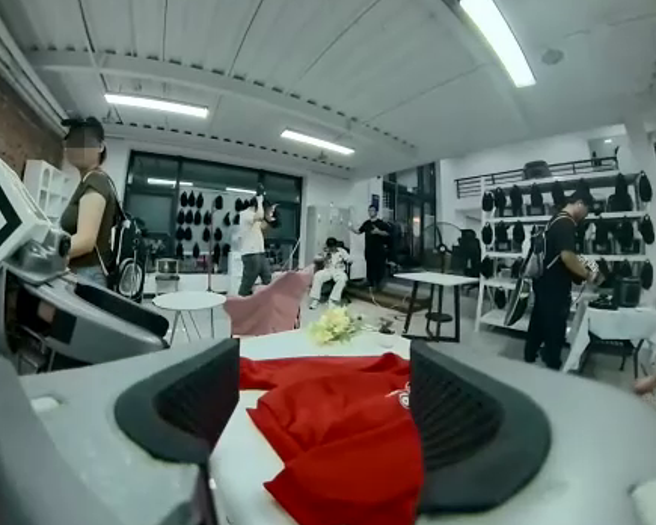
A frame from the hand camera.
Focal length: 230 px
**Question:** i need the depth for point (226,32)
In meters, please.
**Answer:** 1.266 meters

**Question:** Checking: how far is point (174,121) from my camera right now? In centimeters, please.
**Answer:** 269.8 centimeters

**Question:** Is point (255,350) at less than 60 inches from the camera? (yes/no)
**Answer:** yes

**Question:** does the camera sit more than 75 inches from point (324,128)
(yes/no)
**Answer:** yes

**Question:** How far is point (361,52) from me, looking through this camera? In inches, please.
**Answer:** 62.7 inches

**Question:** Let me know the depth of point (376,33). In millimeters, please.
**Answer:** 1355 millimeters

